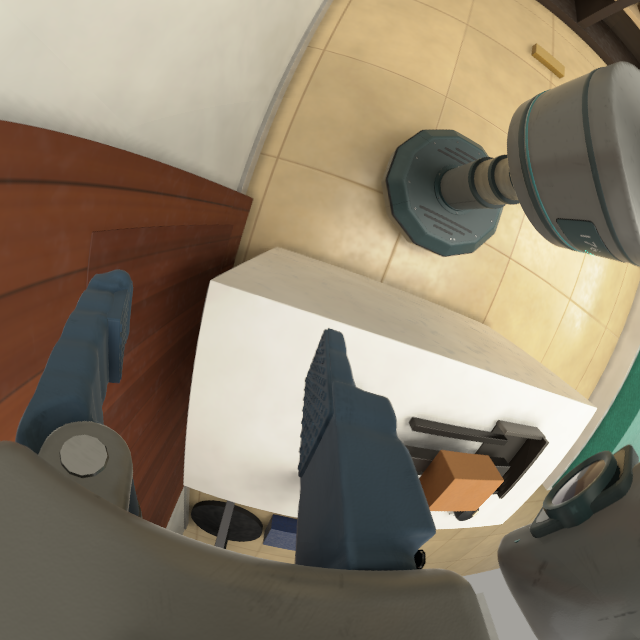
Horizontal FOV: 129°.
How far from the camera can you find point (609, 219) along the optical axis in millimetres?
224

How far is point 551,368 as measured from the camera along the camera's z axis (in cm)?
139.7

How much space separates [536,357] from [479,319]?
0.56 meters

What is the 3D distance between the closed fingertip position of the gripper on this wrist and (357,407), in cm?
6.8

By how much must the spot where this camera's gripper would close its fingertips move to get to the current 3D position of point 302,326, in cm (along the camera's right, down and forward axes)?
(-2.5, -0.7, 31.6)

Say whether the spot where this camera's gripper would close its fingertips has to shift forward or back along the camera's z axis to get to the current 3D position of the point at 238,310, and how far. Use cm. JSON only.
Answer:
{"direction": "forward", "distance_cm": 30.6}

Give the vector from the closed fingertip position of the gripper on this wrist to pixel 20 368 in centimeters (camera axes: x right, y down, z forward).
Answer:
(-35.7, 4.1, 5.6)

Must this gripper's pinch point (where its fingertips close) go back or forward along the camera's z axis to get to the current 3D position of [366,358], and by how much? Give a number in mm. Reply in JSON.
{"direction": "forward", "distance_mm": 335}

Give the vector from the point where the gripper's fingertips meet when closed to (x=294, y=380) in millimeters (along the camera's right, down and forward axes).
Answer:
(-42, 89, 348)

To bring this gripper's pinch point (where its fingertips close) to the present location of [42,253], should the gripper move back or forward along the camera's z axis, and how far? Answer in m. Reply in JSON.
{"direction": "forward", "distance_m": 0.063}

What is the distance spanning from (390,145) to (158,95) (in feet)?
3.20

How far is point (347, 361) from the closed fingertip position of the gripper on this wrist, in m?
0.04

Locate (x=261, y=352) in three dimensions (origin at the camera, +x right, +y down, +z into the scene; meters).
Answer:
(-0.100, 0.055, 0.474)

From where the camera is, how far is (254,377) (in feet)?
1.61

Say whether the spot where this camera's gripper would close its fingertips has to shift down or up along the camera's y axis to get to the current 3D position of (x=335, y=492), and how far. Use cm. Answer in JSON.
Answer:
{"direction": "down", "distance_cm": 1.9}

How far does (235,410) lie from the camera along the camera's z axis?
1.686 feet

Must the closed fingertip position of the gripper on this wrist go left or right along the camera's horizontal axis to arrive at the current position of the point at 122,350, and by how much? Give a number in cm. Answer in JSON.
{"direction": "left", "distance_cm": 7.4}

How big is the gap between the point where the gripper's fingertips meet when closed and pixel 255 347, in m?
0.34

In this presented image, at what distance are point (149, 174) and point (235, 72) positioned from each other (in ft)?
1.51

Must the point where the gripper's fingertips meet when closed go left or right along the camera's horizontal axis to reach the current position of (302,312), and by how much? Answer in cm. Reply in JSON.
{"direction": "left", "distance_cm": 2.5}
